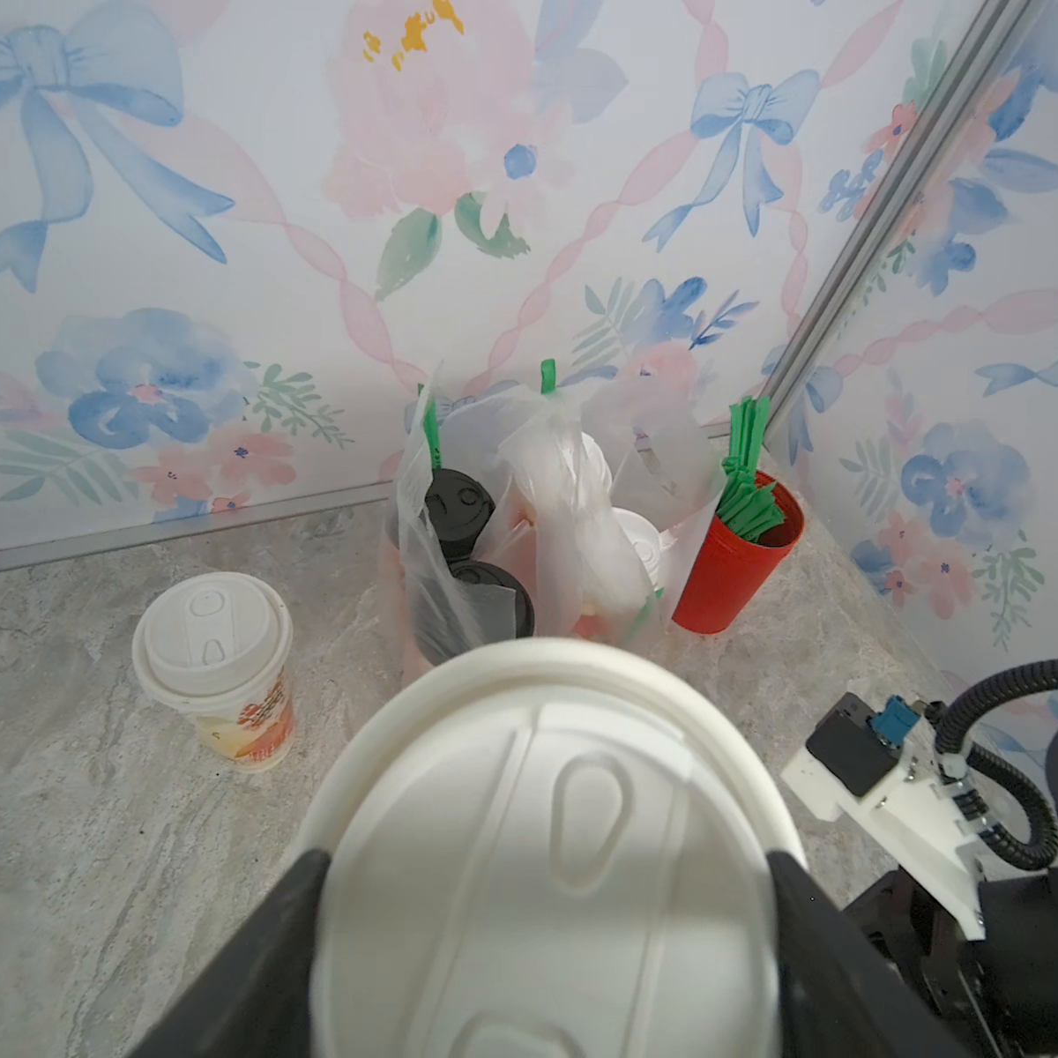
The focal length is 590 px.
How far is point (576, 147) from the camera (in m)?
0.526
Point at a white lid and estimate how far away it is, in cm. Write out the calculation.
Location: (206, 629)
Edge pixels: (190, 579), (236, 687)
Apparent size = √((236 − 190)² + (687 − 579)²) = 117 px
Physical size ≈ 7.7 cm
Depth = focal length × physical size / apparent size = 590 × 7.7 / 117 = 38.8 cm
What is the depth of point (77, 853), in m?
0.435
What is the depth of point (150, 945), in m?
0.416
